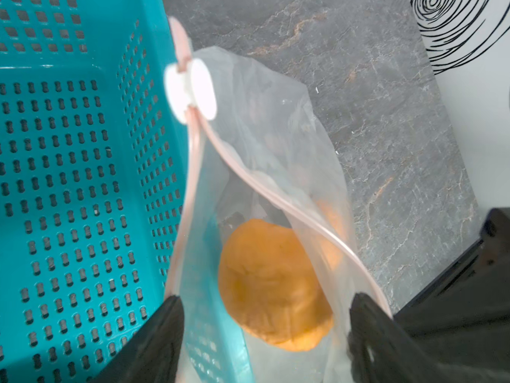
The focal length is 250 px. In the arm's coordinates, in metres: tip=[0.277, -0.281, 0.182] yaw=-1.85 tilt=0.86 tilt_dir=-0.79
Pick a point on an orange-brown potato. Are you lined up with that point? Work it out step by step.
Orange-brown potato: pixel (269, 284)
Going straight down, the gripper lands at: (175, 266)
Error right in the picture: about 0.017 m
Error up in the picture: about 0.004 m
Picture right, in the arm's axes = (cos(yaw), sin(yaw)) = (cos(-1.85), sin(-1.85)) = (-0.276, -0.961)
Picture up, in the arm's axes = (-sin(yaw), cos(yaw)) = (0.961, -0.276)
Move = error right * picture right + error up * picture up = 0.017 * (-0.276, -0.961) + 0.004 * (0.961, -0.276) = (-0.001, -0.017) m
New position = tip + move = (0.277, -0.281) + (-0.001, -0.017) = (0.276, -0.298) m
Distance to move = sqrt((-0.001)^2 + (-0.017)^2) = 0.017 m
Lined up (within 0.02 m)? 0.017 < 0.02, so yes
